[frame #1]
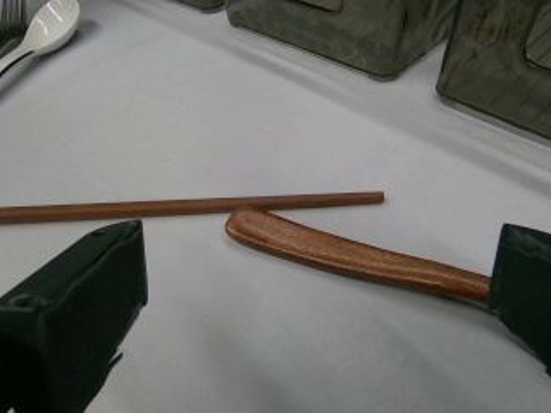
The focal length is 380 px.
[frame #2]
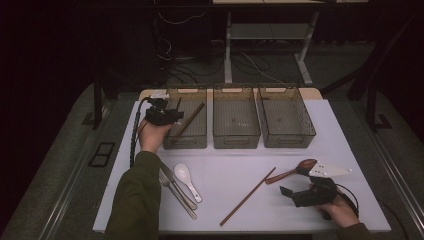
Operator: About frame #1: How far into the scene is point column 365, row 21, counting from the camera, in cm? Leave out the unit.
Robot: 20.0
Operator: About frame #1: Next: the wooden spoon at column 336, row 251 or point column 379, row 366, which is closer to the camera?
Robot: point column 379, row 366
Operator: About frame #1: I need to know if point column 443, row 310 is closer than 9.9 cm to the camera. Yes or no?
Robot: No
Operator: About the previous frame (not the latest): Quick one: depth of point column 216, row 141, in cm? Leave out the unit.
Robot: 19.8
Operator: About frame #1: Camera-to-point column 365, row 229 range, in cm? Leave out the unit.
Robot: 15.0
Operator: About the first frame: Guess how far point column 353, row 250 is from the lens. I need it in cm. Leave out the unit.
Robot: 13.8
